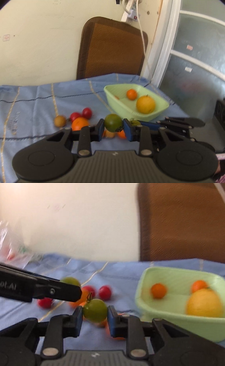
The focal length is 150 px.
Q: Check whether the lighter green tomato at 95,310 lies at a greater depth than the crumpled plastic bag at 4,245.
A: No
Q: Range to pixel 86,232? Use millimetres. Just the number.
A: 511
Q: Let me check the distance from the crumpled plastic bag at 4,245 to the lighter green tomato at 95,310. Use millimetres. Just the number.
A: 492
